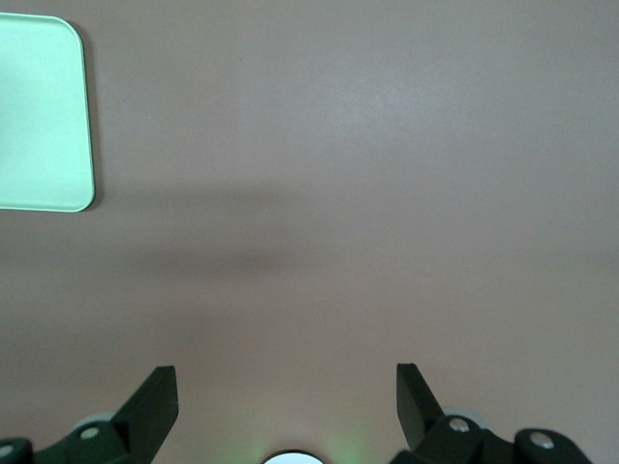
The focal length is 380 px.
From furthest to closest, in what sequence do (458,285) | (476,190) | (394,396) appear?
(394,396) > (458,285) > (476,190)

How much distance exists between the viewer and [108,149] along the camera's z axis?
0.55m

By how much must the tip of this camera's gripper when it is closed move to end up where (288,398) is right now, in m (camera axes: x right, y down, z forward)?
(-0.030, 0.229, 0.487)

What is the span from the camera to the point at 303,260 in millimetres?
592

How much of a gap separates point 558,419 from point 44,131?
968 mm

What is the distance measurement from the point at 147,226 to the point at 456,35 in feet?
1.74

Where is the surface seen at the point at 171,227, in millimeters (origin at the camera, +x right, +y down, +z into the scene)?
(-217, -9, 579)

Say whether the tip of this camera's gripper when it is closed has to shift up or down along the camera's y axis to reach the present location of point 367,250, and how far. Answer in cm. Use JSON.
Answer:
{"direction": "up", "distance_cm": 3.3}

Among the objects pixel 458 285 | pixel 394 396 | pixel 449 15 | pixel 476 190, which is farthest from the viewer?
pixel 394 396

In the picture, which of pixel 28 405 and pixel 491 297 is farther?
pixel 28 405

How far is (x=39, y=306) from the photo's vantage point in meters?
0.61

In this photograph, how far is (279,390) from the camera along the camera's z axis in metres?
0.65

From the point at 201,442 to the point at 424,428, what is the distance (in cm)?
68.5

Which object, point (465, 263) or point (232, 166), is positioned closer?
point (232, 166)

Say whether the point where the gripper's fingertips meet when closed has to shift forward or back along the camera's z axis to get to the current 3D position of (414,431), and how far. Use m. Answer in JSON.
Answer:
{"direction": "back", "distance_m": 0.040}

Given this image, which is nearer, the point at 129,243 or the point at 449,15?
the point at 449,15

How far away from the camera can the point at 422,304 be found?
1.999ft

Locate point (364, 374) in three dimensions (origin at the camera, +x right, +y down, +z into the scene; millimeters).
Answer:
(89, 242, 640)

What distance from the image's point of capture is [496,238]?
0.58m

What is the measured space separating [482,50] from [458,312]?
0.40 metres

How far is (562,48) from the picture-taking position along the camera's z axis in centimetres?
51.8

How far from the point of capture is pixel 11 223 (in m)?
0.58

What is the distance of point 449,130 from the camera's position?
21.43 inches

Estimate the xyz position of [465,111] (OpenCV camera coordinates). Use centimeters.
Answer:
(22.2, -17.6, 53.8)

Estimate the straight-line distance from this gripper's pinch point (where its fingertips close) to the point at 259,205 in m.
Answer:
0.43

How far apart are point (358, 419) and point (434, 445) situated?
0.63 metres

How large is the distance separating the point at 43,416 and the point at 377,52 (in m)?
0.82
